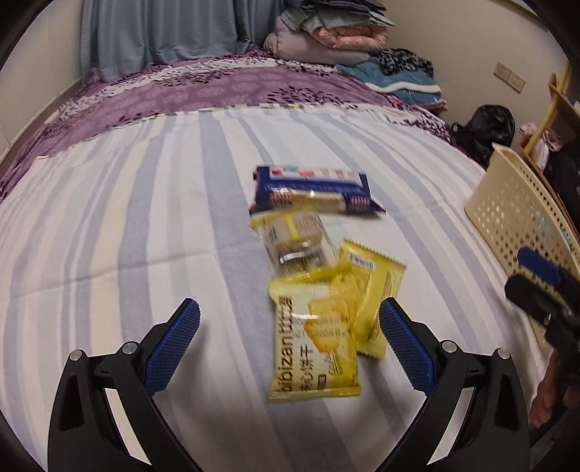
Q1. Determine whether the dark blue rectangular cracker pack at x=311, y=191 is located at a distance greater than 79 millimeters from the camera.
A1. Yes

Q2. Say how far the striped white-and-grey bedsheet at x=108, y=217 is from pixel x=440, y=385. Measure in millimetres.
A2. About 266 millimeters

Q3. How do the striped white-and-grey bedsheet at x=108, y=217 and pixel x=393, y=359 compare, which is closer to the camera?
A3. Pixel x=393, y=359

Q4. Pixel x=186, y=176 is less than 500 millimeters from camera, true?
A4. Yes

